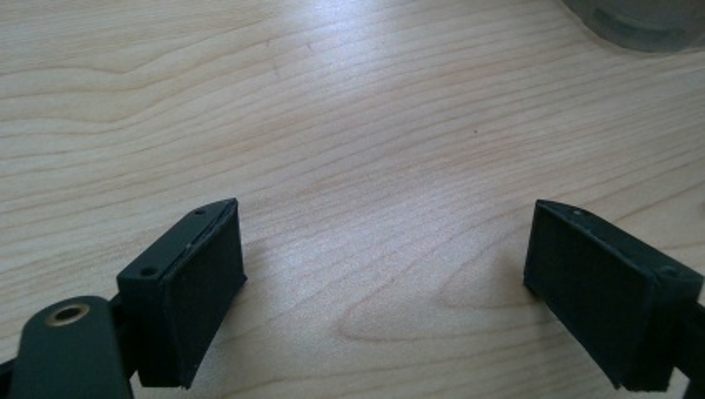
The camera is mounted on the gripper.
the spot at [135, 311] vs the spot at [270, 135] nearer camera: the spot at [135, 311]
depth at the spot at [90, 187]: 0.116 meters
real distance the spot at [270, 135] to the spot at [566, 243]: 0.095 meters
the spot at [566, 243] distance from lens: 0.078 meters
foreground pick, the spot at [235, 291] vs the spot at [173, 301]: the spot at [173, 301]
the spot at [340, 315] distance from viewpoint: 0.097 meters
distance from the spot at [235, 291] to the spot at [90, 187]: 0.065 meters
